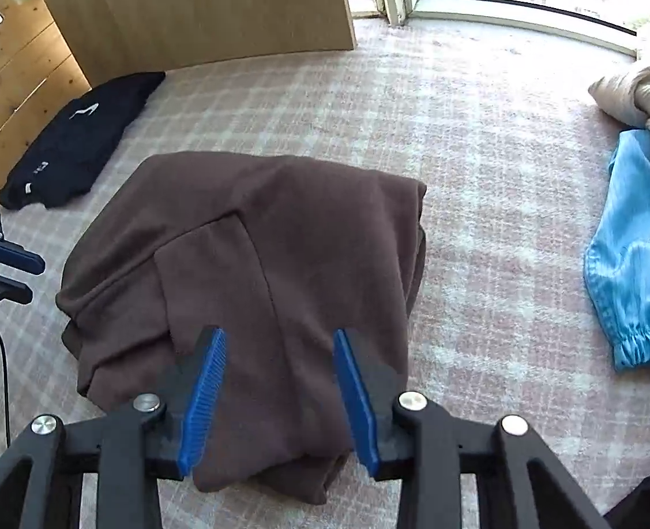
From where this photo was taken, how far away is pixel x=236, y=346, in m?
0.206
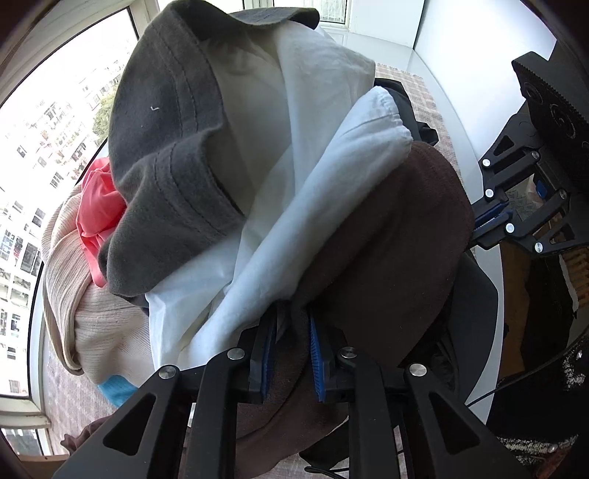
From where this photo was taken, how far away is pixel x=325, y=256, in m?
0.102
